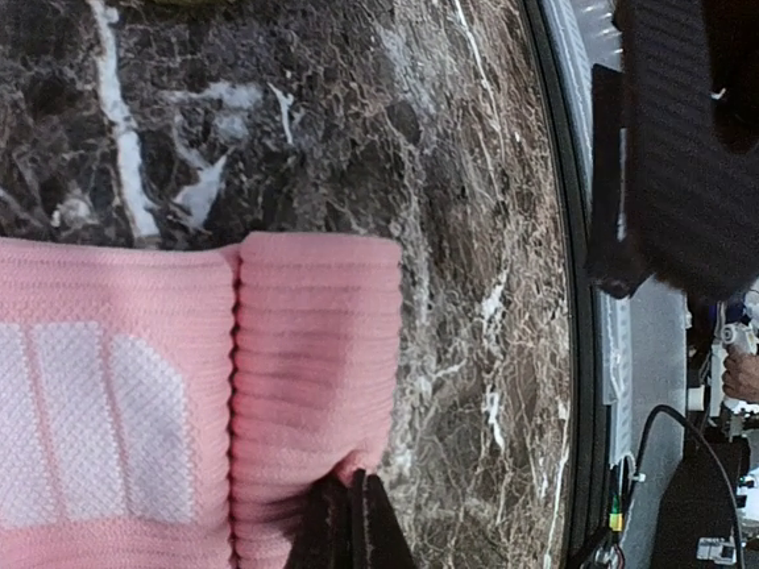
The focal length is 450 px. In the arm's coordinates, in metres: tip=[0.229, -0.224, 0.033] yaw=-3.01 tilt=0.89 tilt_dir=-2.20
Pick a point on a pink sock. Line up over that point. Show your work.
Pink sock: at (319, 295)
Where the gripper would land: (300, 475)
Error right in the image ≈ -0.011 m (measured parallel to the ground, though from here the point appears right of the landing spot)
Error up in the image ≈ 0.045 m
Image right, in the arm's axes = (cos(yaw), sin(yaw)) = (cos(-3.01), sin(-3.01)) = (-0.991, -0.131)
Image up, in the arm's axes = (-sin(yaw), cos(yaw)) = (0.131, -0.991)
Move = error right × image right + error up × image up = -0.011 × (-0.991, -0.131) + 0.045 × (0.131, -0.991) = (0.017, -0.043) m
Goal = tip + move = (0.229, -0.224) + (0.017, -0.043) = (0.246, -0.267) m
Length of the move = √(0.017² + (-0.043)²) = 0.046 m
Already lined up (within 0.02 m)? 0.046 ≥ 0.02, so no
